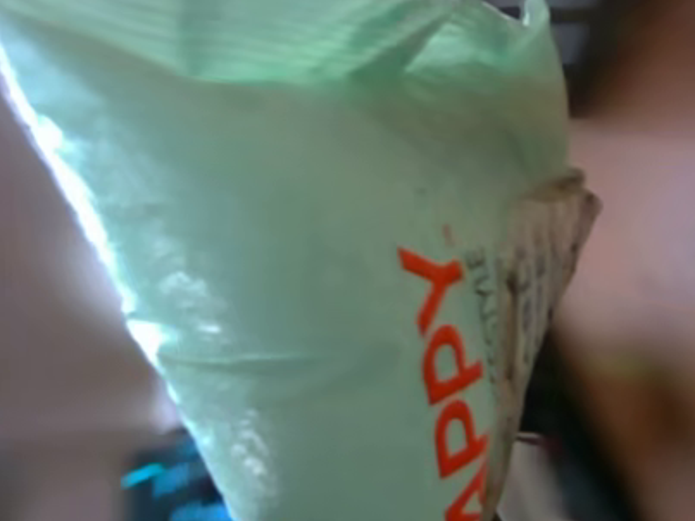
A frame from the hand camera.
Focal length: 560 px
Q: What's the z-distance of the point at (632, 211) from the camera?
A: The camera is 33.0 centimeters from the point at (632, 211).
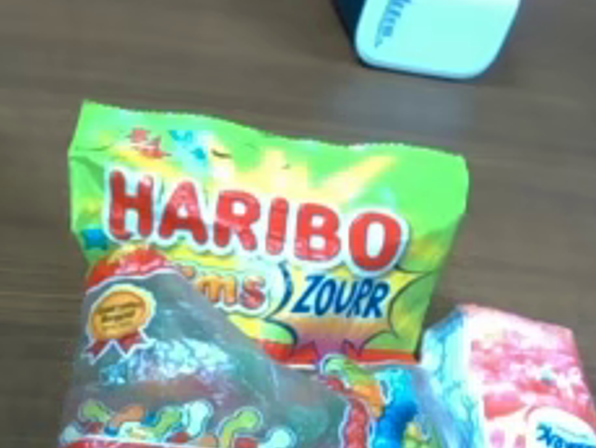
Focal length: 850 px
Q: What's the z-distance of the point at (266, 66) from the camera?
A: The camera is 47.0 centimeters from the point at (266, 66).
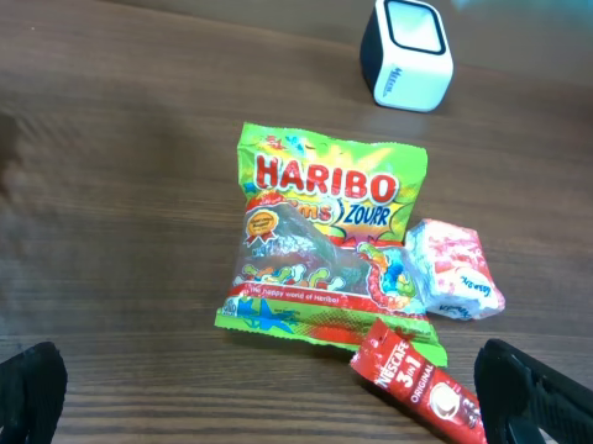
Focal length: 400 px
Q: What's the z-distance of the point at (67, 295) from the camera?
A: The camera is 23.0 centimeters from the point at (67, 295).
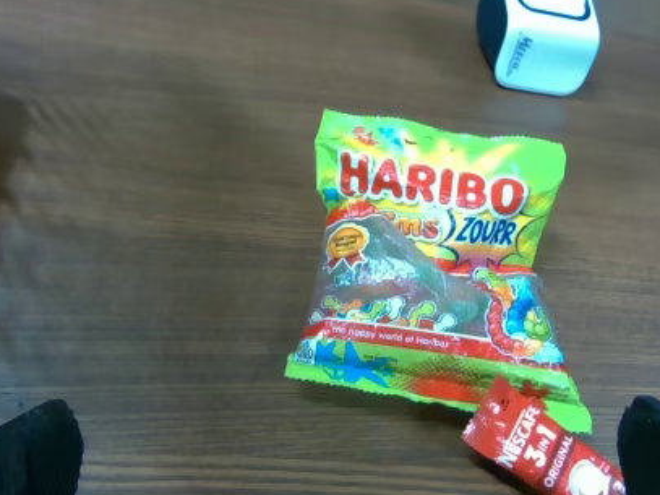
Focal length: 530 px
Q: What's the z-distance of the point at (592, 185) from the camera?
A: The camera is 39.0 centimeters from the point at (592, 185).
